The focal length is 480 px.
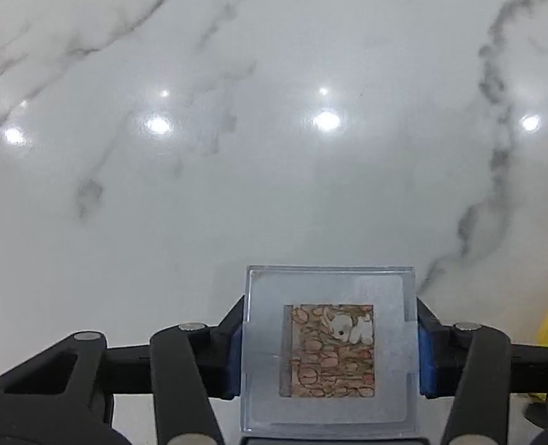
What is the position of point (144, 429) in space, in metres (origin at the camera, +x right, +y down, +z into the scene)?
(-0.056, 0.086, 0.182)

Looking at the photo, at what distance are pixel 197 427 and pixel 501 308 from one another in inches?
7.00

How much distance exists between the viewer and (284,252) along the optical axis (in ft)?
0.712

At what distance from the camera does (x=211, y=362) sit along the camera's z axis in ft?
0.342

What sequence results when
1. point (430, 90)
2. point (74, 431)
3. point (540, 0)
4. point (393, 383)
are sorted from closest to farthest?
point (74, 431) → point (393, 383) → point (430, 90) → point (540, 0)

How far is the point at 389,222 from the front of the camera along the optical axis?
0.732 ft

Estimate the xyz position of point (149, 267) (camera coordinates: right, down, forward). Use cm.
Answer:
(-5.7, 2.1, 21.4)

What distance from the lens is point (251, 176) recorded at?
23.5 cm

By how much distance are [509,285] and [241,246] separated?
12.8 centimetres

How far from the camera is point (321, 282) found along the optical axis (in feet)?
0.404

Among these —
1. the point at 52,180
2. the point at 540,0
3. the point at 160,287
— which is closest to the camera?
the point at 160,287

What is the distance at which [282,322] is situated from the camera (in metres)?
0.120

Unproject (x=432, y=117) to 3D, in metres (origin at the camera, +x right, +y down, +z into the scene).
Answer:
(0.087, -0.058, 0.251)

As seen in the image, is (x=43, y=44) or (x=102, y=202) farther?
(x=43, y=44)

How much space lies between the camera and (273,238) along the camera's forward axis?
220 millimetres

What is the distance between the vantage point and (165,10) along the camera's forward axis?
11.39 inches

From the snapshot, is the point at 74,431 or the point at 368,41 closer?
the point at 74,431

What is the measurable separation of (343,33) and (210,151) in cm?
11.7

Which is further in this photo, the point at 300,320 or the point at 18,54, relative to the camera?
the point at 18,54

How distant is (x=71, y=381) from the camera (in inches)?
3.21

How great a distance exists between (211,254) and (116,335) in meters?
0.057

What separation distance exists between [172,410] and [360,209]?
0.167 meters

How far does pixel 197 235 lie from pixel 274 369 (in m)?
0.115
